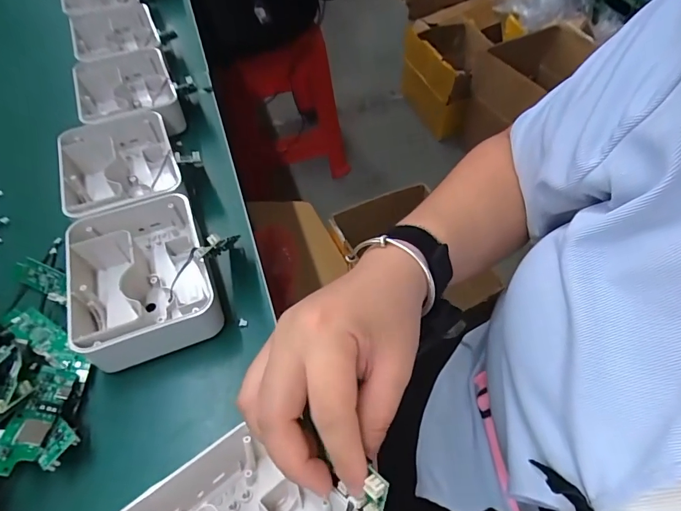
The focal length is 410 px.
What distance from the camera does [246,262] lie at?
0.374 meters

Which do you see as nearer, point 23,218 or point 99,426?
point 99,426

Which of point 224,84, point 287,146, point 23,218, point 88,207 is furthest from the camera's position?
point 287,146

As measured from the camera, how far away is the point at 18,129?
1.481 feet

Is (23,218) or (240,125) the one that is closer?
(23,218)

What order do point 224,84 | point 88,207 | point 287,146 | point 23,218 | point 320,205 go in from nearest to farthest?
point 88,207, point 23,218, point 224,84, point 287,146, point 320,205

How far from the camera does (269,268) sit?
787 millimetres

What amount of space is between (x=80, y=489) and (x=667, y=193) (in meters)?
0.376

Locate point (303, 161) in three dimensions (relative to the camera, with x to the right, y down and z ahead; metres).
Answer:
(-0.119, -0.304, 1.344)

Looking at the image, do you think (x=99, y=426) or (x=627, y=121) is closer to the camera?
(x=627, y=121)

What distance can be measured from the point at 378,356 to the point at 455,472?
0.191m

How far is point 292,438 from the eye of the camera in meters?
0.203

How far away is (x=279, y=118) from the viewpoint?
1547 millimetres

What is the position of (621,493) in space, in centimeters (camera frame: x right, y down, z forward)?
(13.1, 11.1, 19.3)

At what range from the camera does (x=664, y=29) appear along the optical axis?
20.1 centimetres

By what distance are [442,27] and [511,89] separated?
0.351 meters

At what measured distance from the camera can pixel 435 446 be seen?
37.4 centimetres

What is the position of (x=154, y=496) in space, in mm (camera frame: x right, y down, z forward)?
(-98, 128, 219)

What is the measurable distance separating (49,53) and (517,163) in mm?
559

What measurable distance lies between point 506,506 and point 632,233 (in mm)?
225

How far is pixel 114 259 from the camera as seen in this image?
35.5cm

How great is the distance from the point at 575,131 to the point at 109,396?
0.358m

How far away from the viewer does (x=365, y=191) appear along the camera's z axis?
1.481m
